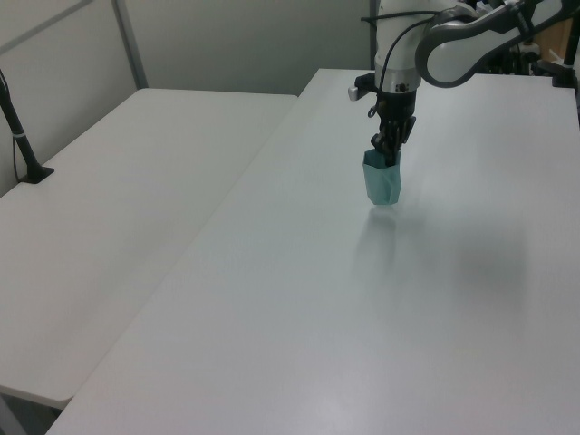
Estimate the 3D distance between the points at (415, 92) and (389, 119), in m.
0.07
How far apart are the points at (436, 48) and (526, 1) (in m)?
0.14
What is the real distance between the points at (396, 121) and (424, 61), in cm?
21.4
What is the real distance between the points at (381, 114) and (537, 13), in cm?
33.9
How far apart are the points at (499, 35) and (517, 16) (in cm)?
3.5
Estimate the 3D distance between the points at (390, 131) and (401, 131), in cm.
4.1
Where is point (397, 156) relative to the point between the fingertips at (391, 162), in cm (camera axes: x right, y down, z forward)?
0.9, -1.2, -1.5
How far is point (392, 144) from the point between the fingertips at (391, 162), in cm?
6.3
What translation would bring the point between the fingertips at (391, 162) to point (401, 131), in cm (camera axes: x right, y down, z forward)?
1.0, -5.7, -5.5
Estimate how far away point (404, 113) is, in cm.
106.3
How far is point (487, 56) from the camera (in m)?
0.87
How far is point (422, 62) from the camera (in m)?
0.90
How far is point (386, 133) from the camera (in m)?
1.11
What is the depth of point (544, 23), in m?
0.83
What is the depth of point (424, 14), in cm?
94.3
